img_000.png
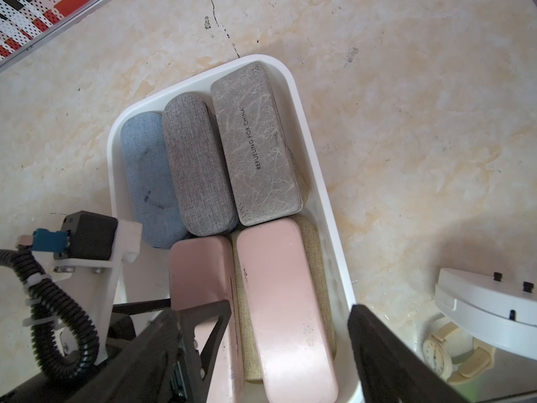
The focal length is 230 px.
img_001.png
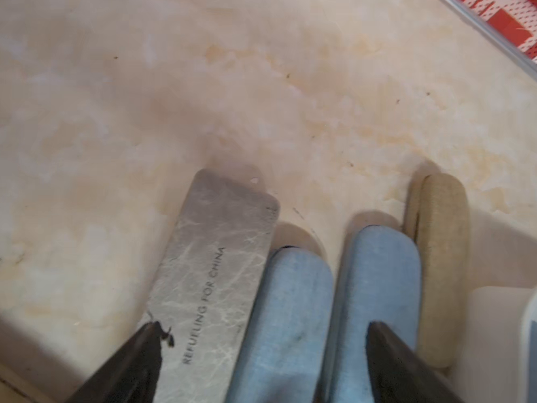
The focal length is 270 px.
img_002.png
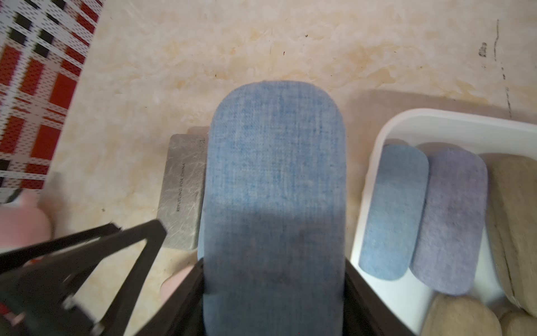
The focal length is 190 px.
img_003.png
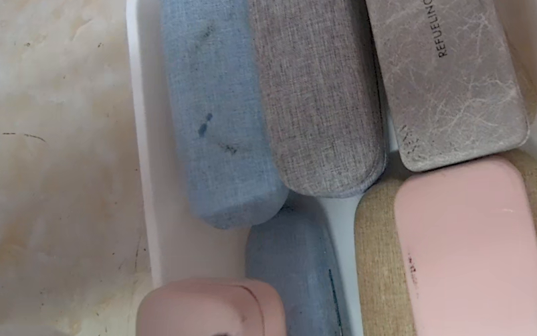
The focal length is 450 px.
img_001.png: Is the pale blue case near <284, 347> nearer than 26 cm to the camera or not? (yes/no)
yes

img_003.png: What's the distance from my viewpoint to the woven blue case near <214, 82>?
29.5 cm

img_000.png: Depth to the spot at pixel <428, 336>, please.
26.3 cm

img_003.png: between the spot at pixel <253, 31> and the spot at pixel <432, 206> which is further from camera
the spot at pixel <253, 31>

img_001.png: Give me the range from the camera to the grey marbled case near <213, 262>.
17.7 cm

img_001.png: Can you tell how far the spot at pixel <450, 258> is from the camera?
24.6 cm

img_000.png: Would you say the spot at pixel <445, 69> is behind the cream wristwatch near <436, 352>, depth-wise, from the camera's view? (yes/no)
yes

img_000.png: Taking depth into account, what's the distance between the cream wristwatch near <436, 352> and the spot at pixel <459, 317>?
6.2 cm

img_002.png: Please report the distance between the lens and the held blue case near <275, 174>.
7.9 cm

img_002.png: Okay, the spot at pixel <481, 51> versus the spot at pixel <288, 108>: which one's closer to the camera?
the spot at pixel <288, 108>

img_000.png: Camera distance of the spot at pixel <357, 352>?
9.2 cm

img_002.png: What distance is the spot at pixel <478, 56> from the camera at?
28.5 cm

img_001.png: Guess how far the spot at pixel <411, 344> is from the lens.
21.9 cm

